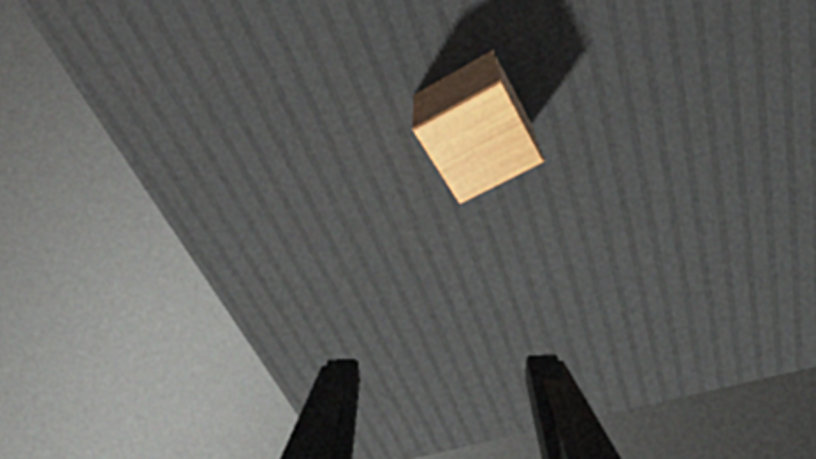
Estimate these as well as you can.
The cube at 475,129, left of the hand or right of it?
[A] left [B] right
[B] right
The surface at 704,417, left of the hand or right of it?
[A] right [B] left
[A] right
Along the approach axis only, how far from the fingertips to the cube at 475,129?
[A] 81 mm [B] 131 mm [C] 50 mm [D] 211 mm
[A] 81 mm
